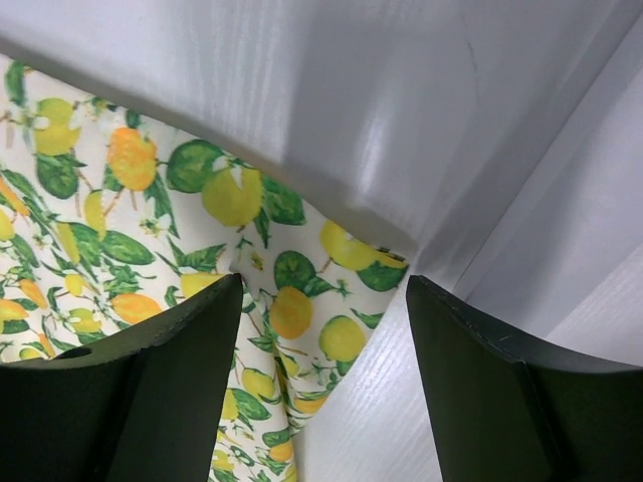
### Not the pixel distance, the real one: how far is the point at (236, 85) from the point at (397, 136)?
5.5 cm

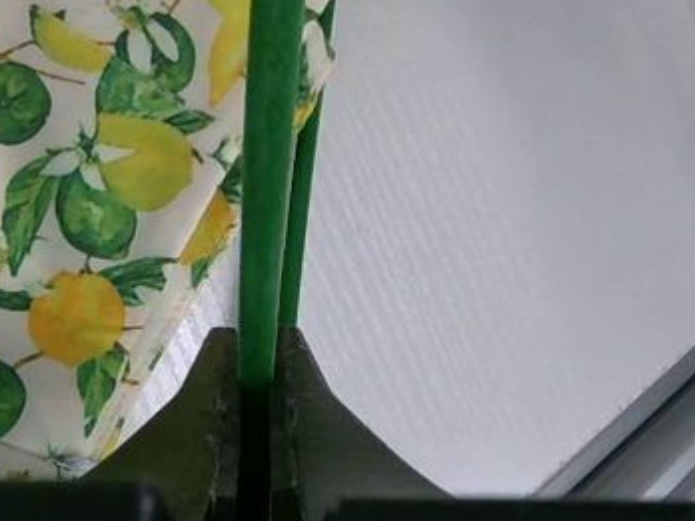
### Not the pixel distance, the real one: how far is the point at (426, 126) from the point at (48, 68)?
12.1 cm

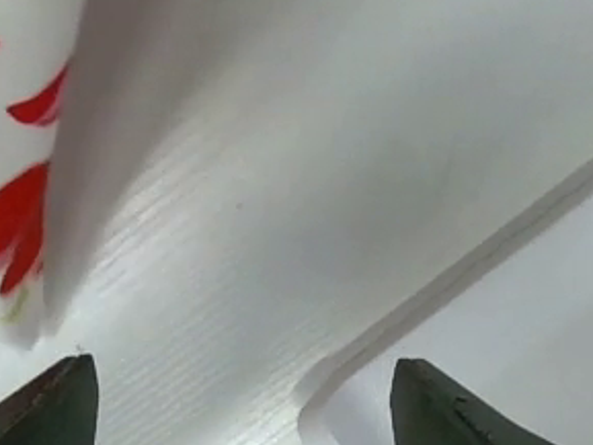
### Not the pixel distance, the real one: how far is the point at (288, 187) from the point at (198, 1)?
7.2 cm

